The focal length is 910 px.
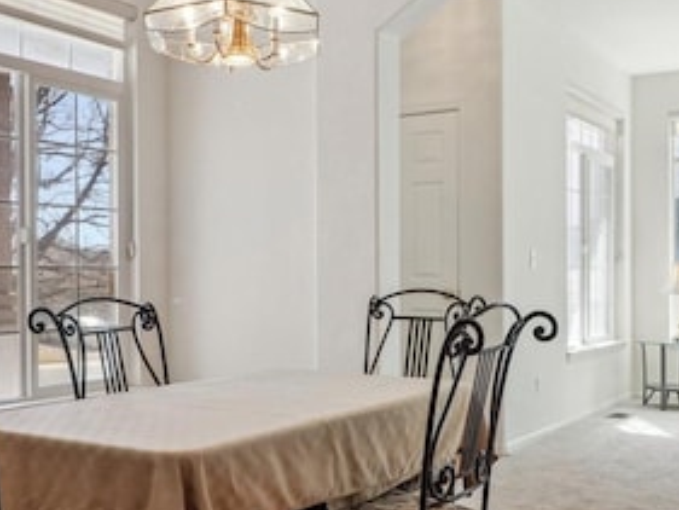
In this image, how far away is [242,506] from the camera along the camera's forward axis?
200cm

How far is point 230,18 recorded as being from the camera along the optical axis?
2581mm

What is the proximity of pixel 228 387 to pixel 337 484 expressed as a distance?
648 mm

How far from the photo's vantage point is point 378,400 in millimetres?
2589

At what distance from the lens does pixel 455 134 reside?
5827 millimetres

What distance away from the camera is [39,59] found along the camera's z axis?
4.45 meters

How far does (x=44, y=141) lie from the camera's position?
14.6ft

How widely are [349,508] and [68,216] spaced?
271 centimetres

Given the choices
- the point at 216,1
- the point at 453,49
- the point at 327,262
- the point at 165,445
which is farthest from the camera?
the point at 453,49

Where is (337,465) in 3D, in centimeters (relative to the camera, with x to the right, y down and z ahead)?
(-1, 54, 232)

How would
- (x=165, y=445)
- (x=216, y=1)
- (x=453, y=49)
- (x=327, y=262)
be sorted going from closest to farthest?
(x=165, y=445)
(x=216, y=1)
(x=327, y=262)
(x=453, y=49)

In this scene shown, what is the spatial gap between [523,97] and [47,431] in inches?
179

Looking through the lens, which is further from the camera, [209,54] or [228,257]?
[228,257]

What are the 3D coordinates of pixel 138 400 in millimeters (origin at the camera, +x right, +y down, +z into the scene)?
(-577, 417, 2591)

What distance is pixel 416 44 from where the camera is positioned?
19.7 feet

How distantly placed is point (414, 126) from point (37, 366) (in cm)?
291

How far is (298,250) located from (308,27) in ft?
6.75

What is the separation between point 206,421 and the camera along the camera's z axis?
2.24 m

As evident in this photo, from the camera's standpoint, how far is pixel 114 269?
4871 mm

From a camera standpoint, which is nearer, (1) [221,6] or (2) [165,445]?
(2) [165,445]

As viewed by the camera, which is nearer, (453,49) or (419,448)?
(419,448)

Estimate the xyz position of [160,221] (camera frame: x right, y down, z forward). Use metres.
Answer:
(-1.01, -0.19, 5.10)

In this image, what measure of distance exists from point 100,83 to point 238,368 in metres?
1.69
